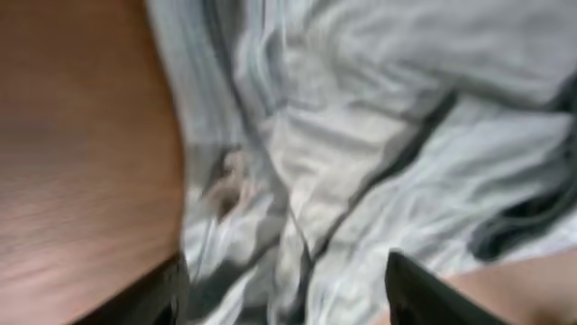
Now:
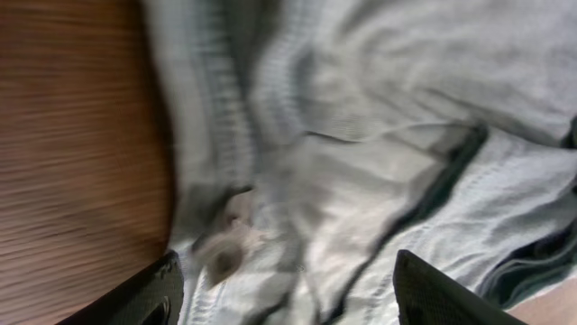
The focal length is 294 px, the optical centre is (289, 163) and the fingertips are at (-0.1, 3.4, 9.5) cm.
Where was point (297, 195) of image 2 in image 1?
[277, 152]
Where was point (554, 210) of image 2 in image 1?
[540, 172]
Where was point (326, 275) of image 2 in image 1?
[310, 221]
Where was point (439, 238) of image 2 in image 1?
[418, 194]
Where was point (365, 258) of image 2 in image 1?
[345, 208]
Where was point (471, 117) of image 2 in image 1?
[444, 85]
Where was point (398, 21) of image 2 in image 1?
[362, 4]
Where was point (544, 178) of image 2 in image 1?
[526, 141]
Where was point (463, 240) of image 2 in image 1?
[443, 198]
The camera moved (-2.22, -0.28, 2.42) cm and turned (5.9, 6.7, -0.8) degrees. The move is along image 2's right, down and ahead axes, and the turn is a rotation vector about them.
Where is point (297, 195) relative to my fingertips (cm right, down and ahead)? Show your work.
Same point in image 1: (277, 152)
Lens distortion: small
With the camera's turn undone = (277, 152) rotated by (-5.9, -6.7, 0.8) degrees = (242, 182)
Parallax in x = 242 - 297 = -55 px
Pixels from centre = 242 - 289 = -47 px
Depth = (focal length × move right - pixels from centre × move ahead) / parallax = (294 × (-2.22) - (-47) × 2.42) / (-55) = (-652.68 - (-113.74)) / (-55) = -538.94 / (-55) = 9.8 cm
Right of the camera = (x - centre x) × depth / focal length = (297 - 289) × 9.8 / 294 = 0.3 cm
Down from the camera = (y - centre y) × depth / focal length = (195 - 163) × 9.8 / 294 = 1.1 cm
From the fingertips = (right, down, depth) - fingertips = (0.3, 1.1, 9.8) - (-0.1, 3.4, 9.5) = (0.4, -2.3, 0.3) cm
Between the fingers? no
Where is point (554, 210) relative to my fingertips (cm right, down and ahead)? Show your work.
Same point in image 1: (540, 172)
Lens distortion: small
With the camera's turn undone = (540, 172) rotated by (-5.9, -6.7, 0.8) degrees = (487, 203)
Parallax in x = 487 - 554 = -67 px
Pixels from centre = 487 - 289 = 198 px
Depth = (focal length × move right - pixels from centre × move ahead) / parallax = (294 × (-2.22) - 198 × 2.42) / (-67) = (-652.68 - 479.16) / (-67) = -1131.84 / (-67) = 16.9 cm
Right of the camera ≈ 15.5 cm
Down from the camera ≈ 2.8 cm
From the fingertips = (right, down, depth) - fingertips = (15.5, 2.8, 16.9) - (-0.1, 3.4, 9.5) = (15.6, -0.6, 7.4) cm
Between the fingers? no
